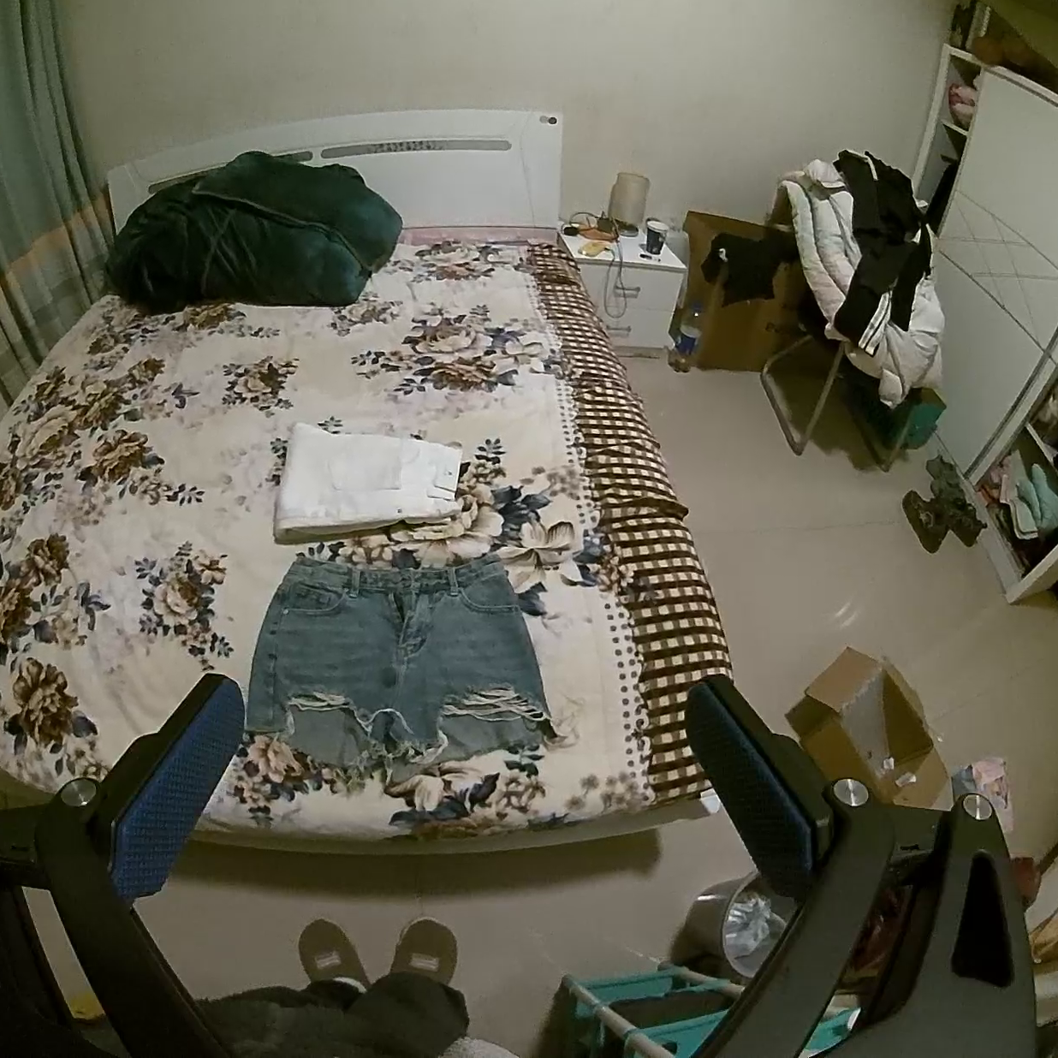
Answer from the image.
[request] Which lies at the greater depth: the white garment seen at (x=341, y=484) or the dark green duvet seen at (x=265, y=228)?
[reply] The dark green duvet.
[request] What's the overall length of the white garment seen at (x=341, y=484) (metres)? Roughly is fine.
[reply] 0.32 m.
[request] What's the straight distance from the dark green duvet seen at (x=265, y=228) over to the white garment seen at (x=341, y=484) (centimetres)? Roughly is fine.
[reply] 99 cm.
